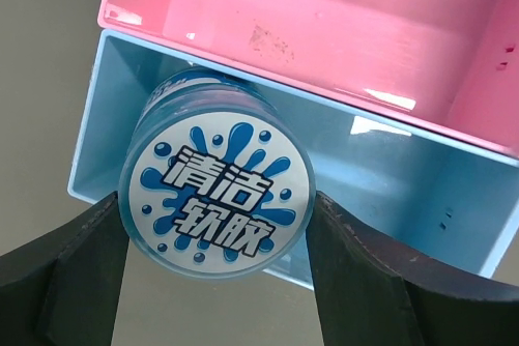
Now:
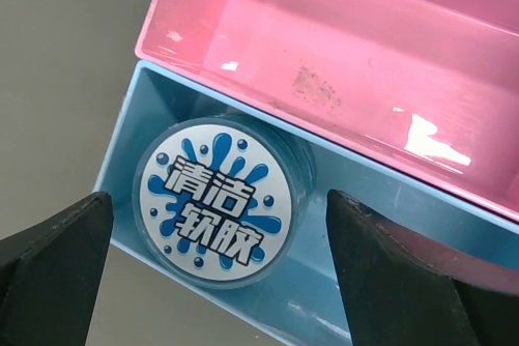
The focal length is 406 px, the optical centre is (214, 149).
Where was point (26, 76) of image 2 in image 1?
out of view
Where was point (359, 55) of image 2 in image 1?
[307, 9]
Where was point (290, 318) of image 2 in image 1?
hidden
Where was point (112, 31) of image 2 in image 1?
[70, 9]
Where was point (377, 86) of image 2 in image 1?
[325, 36]
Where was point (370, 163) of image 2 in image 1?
[322, 100]
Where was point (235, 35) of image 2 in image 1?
[190, 2]
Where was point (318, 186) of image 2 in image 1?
hidden
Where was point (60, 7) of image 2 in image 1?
out of view
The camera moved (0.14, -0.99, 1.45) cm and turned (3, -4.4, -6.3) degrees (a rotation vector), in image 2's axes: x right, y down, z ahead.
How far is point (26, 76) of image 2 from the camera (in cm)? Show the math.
Match in image 1: out of view, so can't triangulate
Depth by eye ≈ 25.6 cm
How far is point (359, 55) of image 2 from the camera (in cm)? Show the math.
Match in image 1: (307, 9)
Lens distortion: small
With the camera's turn undone = (307, 9) rotated by (-3, 4.4, 6.3) degrees = (353, 42)
Parallax in y = 42 - 55 = -13 px
Pixels from centre = 42 - 149 = -107 px
Depth = (focal length * move down - pixels from centre * move ahead) / parallax = (406 * (-0.99) - (-107) * 1.45) / (-13) = (-401.94 - (-155.15)) / (-13) = -246.79 / (-13) = 19.0 cm
